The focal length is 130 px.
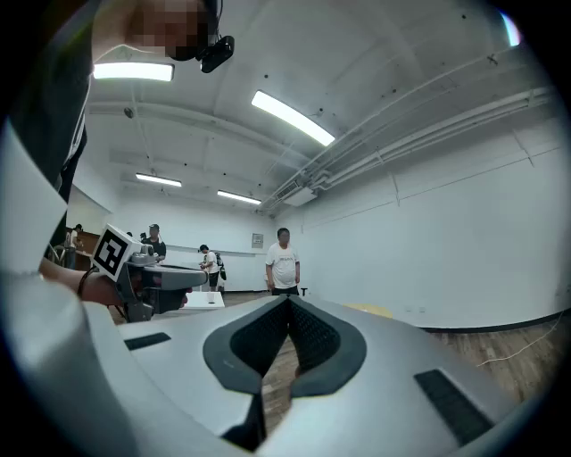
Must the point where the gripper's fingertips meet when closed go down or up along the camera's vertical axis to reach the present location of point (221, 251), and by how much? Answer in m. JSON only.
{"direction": "down", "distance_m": 0.698}

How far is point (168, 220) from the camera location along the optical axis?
11.642ft

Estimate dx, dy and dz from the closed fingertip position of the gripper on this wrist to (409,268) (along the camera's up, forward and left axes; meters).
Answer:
(-0.541, 1.523, -1.901)

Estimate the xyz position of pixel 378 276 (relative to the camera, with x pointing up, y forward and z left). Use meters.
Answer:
(-0.815, 2.046, -1.597)

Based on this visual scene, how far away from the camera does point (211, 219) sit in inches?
172.32

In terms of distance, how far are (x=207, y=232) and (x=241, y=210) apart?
1.519 meters

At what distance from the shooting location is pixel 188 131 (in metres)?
1.847

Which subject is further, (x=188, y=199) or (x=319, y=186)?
(x=188, y=199)

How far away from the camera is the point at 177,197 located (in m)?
3.798

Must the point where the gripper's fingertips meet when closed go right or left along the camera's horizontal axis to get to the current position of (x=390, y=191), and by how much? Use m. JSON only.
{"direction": "right", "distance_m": 1.861}

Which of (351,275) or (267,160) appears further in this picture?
(267,160)

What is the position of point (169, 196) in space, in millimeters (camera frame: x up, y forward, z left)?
(1122, 3623, 4018)

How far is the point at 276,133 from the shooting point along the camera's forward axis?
237.5 cm

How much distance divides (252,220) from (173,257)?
3.084m

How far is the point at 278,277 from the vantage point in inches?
82.75

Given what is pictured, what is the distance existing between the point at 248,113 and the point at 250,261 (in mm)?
4565

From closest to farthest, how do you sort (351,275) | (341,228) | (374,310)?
(374,310), (351,275), (341,228)

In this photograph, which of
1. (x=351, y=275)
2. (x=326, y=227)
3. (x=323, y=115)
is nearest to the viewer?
(x=323, y=115)

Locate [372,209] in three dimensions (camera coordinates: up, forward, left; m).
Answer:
(0.399, 2.342, -1.631)

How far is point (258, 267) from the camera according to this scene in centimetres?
514.1

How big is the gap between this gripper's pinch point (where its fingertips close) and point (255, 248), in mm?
5251

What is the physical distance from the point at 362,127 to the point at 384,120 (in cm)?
51.0

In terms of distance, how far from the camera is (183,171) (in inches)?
121.55

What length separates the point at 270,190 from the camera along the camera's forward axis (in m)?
4.334

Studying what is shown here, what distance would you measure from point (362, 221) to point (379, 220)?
0.354m

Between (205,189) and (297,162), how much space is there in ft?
10.321

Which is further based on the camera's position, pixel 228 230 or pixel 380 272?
pixel 228 230
